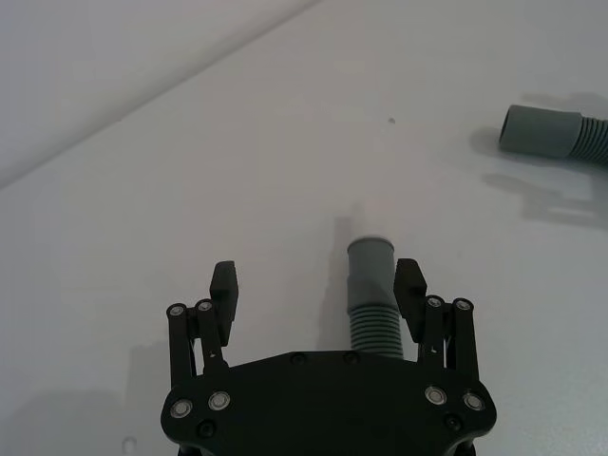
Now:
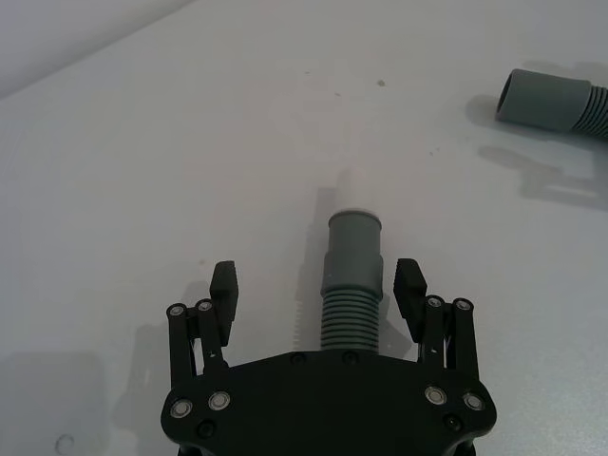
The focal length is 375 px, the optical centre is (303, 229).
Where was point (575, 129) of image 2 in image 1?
[572, 156]
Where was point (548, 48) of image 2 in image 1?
[545, 81]
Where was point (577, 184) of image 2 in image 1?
[577, 205]
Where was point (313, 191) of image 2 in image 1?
[334, 221]
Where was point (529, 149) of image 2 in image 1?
[530, 175]
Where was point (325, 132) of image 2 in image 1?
[342, 168]
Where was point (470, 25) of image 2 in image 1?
[471, 64]
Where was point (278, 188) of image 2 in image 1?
[303, 219]
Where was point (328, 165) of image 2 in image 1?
[346, 197]
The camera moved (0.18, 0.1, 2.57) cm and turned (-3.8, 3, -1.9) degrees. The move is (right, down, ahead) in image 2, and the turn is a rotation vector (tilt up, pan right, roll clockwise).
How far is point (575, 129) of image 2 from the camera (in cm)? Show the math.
In image 1: (572, 156)
Lens distortion: small
With the camera's turn undone = (572, 156) rotated by (3.8, -3, 1.9) degrees = (549, 141)
Parallax in x = 549 − 575 = -26 px
Pixels from centre = 549 − 303 = 246 px
Depth = (focal length × move right − pixels from centre × move ahead) ÷ parallax = (375 × 0.18 − 246 × 2.57) ÷ (-26) = (67.5 − 632.22) ÷ (-26) = -564.72 ÷ (-26) = 21.7 cm
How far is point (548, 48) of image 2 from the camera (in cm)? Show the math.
In image 1: (545, 81)
Lens distortion: small
With the camera's turn undone = (545, 81) rotated by (3.8, -3, 1.9) degrees = (529, 65)
Parallax in x = 529 − 548 = -19 px
Pixels from centre = 529 − 303 = 226 px
Depth = (focal length × move right − pixels from centre × move ahead) ÷ parallax = (375 × 0.18 − 226 × 2.57) ÷ (-19) = (67.5 − 580.82) ÷ (-19) = -513.32 ÷ (-19) = 27.0 cm
